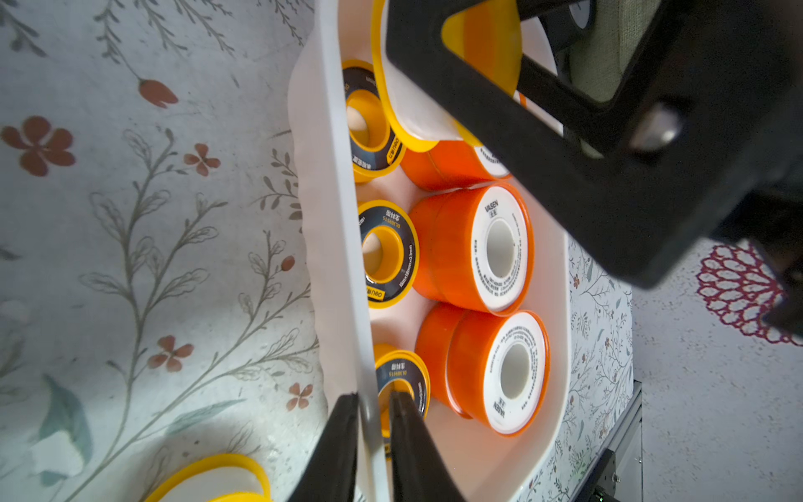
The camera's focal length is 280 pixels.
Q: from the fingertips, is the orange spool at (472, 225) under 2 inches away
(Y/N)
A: N
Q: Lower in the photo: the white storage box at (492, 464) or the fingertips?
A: the white storage box at (492, 464)
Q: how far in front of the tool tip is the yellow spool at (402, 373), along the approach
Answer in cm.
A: 4.4 centimetres
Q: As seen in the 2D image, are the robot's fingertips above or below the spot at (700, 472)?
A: above
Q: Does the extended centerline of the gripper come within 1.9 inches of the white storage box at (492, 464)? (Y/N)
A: N
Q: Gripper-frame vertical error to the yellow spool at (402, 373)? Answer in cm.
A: 3.7 centimetres down
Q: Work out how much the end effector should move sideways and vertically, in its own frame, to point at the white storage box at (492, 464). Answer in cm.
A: 6.3 centimetres to the right / 8.9 centimetres down
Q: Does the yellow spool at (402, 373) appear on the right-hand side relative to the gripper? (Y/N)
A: Y
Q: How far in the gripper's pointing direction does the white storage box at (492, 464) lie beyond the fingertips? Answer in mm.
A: 29 millimetres
